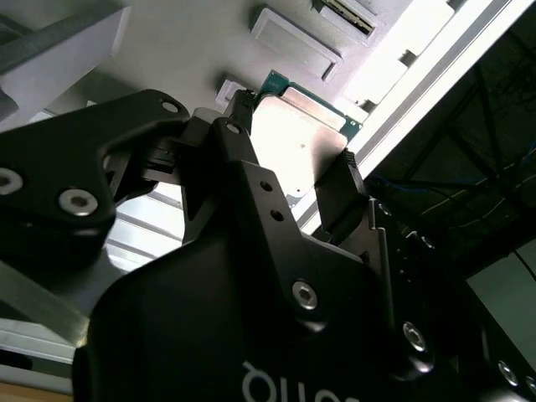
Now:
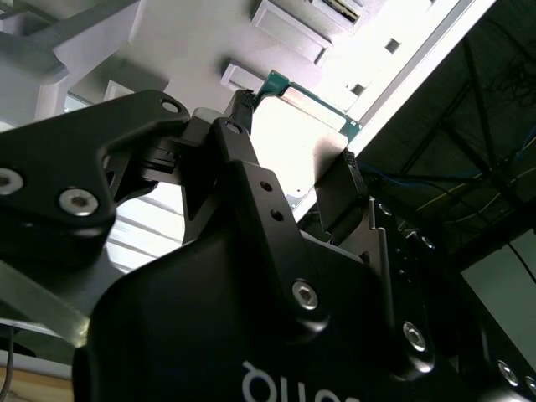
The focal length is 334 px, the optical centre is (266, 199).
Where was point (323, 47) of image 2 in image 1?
[332, 61]
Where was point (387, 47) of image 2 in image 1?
[401, 59]
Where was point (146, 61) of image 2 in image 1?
[133, 76]
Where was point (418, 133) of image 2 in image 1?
[422, 138]
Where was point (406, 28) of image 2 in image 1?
[424, 40]
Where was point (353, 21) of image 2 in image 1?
[367, 33]
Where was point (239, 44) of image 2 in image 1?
[237, 58]
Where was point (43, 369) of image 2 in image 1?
[36, 383]
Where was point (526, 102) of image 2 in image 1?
[533, 106]
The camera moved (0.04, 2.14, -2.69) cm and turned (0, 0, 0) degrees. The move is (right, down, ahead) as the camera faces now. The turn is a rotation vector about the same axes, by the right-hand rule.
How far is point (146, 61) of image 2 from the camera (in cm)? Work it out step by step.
In image 1: (133, 76)
Lens distortion: small
With the camera's turn undone = (133, 76) rotated by (0, 0, 0) degrees = (133, 76)
Disparity in y = 76 - 61 = 15 px
Pixels from centre = 76 - 199 = -123 px
Depth = (focal length * move down - pixels from centre * move ahead) / disparity = (334 * 2.14 - (-123) * (-2.69)) / 15 = (714.76 - 330.87) / 15 = 383.89 / 15 = 25.6 cm
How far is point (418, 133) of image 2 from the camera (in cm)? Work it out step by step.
In image 1: (422, 138)
Lens distortion: small
With the camera's turn undone = (422, 138) rotated by (0, 0, 0) degrees = (422, 138)
Disparity in y = 138 - 133 = 5 px, too small to triangulate
Depth: about 119.1 cm
